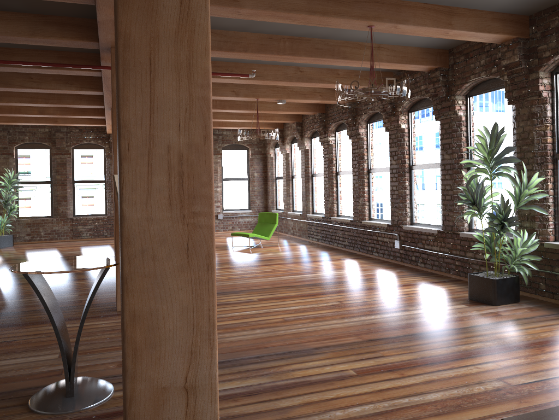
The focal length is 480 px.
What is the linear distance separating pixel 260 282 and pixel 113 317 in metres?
2.39

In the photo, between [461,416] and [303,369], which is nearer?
[461,416]

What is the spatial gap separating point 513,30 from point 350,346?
416 cm

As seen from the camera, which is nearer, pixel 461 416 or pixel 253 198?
pixel 461 416

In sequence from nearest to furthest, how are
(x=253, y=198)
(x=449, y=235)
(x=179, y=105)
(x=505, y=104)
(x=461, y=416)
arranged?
(x=179, y=105) < (x=461, y=416) < (x=505, y=104) < (x=449, y=235) < (x=253, y=198)

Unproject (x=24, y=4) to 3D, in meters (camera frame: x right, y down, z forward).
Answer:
(-2.68, -1.93, 5.09)

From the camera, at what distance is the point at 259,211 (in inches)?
624

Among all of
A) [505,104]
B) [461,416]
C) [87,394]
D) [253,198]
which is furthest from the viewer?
[253,198]

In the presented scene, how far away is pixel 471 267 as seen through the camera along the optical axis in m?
6.87

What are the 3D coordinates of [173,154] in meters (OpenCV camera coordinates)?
(-0.33, -0.10, 1.52)

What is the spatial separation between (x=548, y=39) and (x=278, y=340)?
14.8 ft

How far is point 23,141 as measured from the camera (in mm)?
13563

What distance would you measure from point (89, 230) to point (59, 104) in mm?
5622

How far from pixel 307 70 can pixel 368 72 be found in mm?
3273

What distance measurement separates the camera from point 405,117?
8.50 meters

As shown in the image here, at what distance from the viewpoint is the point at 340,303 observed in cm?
581

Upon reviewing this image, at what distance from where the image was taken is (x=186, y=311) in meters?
1.53

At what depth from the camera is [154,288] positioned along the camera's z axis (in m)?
1.50

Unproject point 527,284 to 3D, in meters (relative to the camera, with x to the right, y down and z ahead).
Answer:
(2.87, 1.12, 5.60)

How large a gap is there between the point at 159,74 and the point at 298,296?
16.7 feet

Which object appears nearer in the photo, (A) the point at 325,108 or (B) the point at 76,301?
(B) the point at 76,301

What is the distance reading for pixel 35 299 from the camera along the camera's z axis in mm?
6360

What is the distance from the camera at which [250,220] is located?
15748 mm
